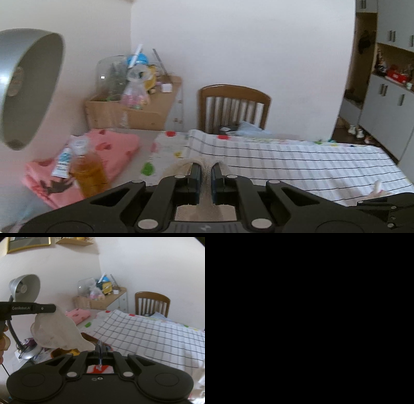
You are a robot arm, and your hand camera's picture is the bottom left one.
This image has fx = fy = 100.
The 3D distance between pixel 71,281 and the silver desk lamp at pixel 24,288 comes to 638 mm.
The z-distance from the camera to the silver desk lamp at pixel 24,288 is 285 mm.
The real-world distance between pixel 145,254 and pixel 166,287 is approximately 463 mm.
